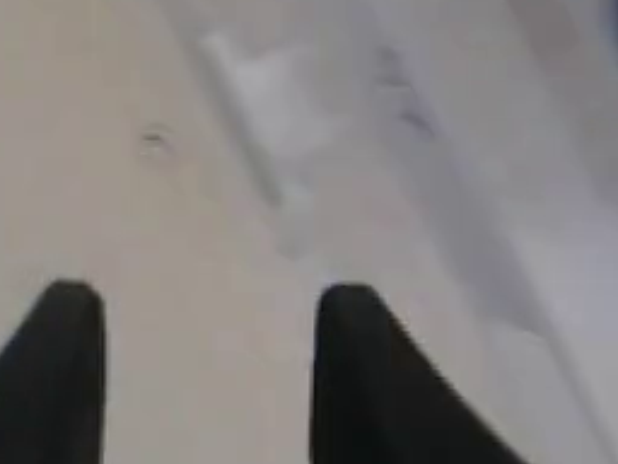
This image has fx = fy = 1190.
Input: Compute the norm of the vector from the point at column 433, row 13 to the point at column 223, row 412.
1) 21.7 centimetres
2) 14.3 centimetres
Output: 2
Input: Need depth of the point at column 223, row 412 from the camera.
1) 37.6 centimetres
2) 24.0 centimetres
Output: 1
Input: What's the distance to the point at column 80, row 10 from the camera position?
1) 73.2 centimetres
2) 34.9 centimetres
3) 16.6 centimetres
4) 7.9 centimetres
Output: 2
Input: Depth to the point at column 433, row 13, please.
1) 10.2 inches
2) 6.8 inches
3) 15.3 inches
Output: 3
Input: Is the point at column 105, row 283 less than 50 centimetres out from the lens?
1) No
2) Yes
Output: 2
